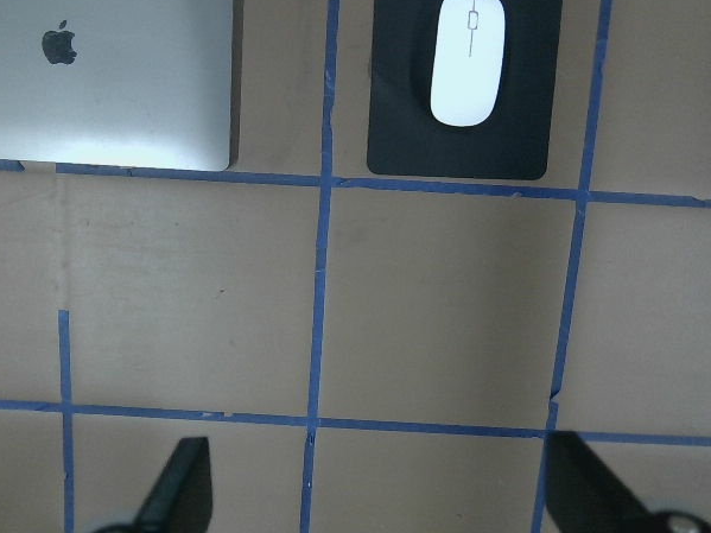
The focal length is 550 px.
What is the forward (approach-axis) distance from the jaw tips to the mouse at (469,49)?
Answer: approx. 33.3cm
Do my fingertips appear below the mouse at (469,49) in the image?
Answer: yes
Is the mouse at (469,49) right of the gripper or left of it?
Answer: right
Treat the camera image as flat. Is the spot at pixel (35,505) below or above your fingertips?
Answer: below
